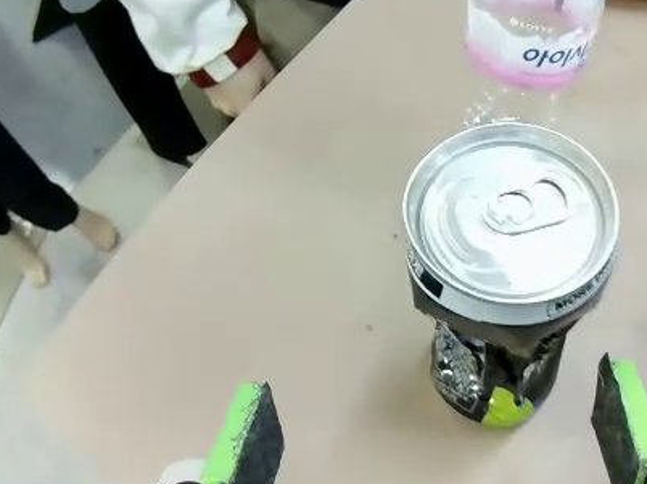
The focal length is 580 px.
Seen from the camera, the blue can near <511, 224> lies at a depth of 13.6 cm.
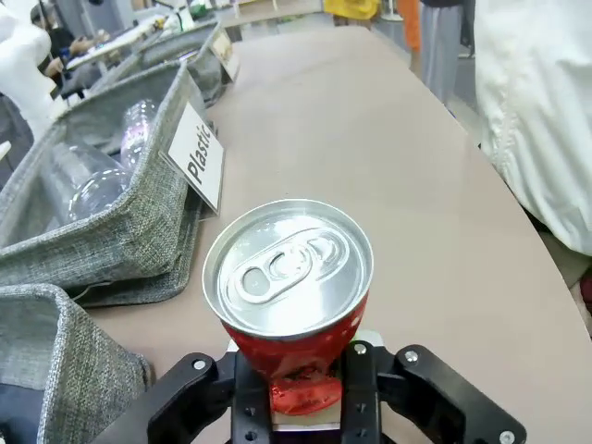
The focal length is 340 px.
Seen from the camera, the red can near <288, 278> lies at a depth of 11.0 cm.
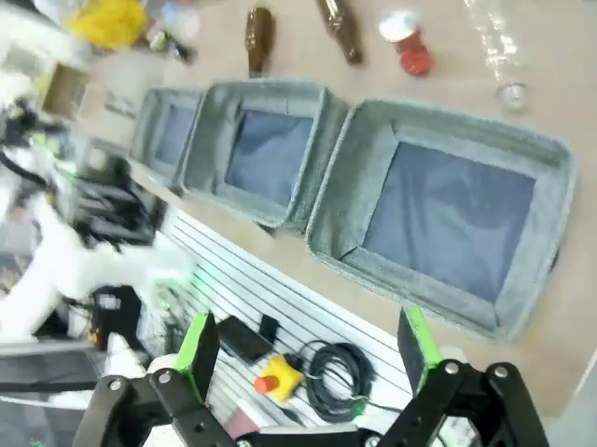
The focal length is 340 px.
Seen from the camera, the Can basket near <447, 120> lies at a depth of 35.9 cm.
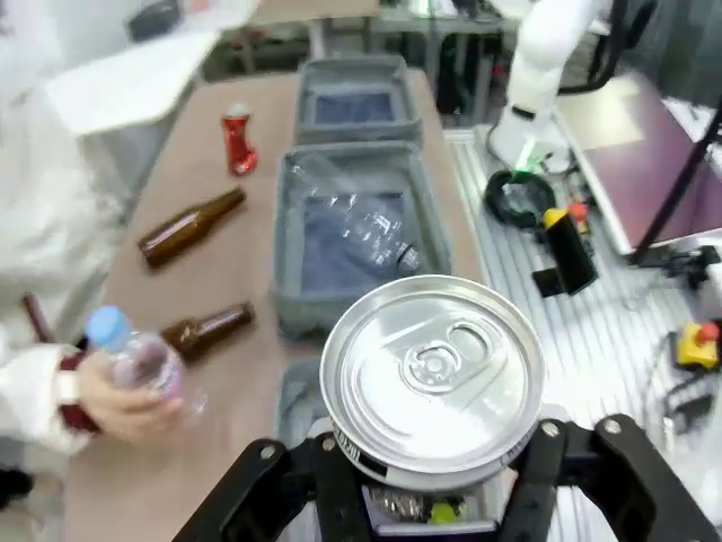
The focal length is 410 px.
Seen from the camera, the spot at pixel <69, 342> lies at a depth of 57.1 cm.
